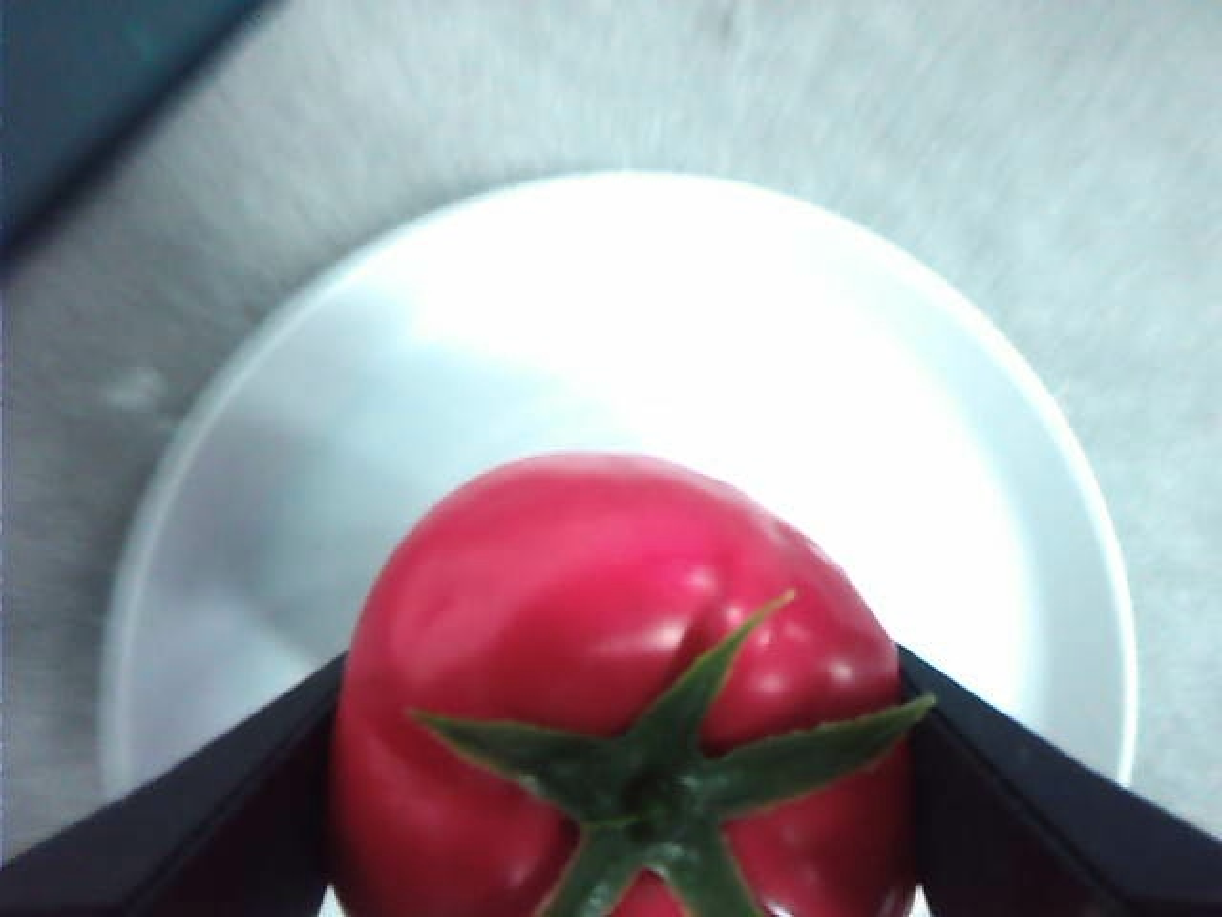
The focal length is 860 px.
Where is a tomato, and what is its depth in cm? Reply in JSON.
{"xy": [554, 600], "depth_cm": 8.6}
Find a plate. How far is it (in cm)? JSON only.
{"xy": [715, 325], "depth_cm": 18.4}
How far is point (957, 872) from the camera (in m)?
0.095
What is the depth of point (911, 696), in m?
0.104
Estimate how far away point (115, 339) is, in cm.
17.3
